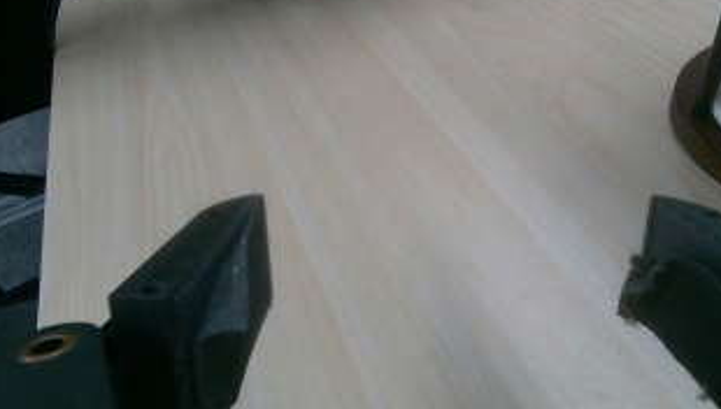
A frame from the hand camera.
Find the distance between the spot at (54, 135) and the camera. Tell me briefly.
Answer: The spot at (54, 135) lies at roughly 0.303 metres from the camera.
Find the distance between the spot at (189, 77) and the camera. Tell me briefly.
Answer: The spot at (189, 77) lies at roughly 0.314 metres from the camera.
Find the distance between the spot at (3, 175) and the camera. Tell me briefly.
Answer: The spot at (3, 175) lies at roughly 1.304 metres from the camera.
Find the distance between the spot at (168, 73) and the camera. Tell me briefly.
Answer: The spot at (168, 73) lies at roughly 0.323 metres from the camera.
